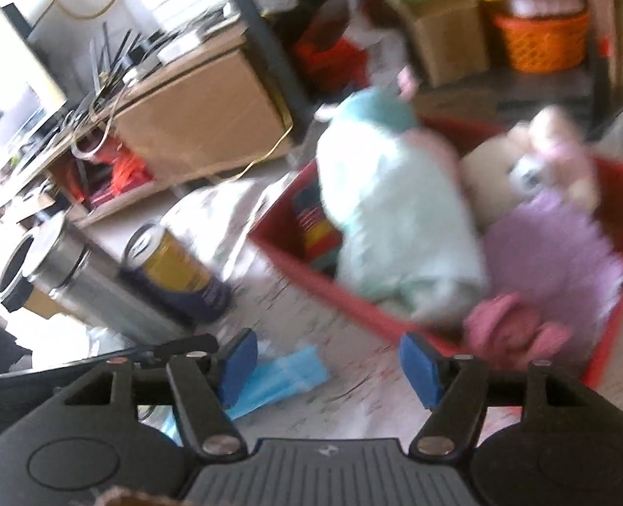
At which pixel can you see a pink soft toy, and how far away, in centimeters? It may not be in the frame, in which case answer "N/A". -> [511, 329], 18cm
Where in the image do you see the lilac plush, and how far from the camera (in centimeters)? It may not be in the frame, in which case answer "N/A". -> [555, 251], 19cm
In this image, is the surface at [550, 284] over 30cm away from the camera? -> no
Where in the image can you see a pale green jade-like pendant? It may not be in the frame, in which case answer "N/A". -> N/A
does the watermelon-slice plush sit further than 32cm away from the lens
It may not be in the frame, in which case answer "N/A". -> N/A
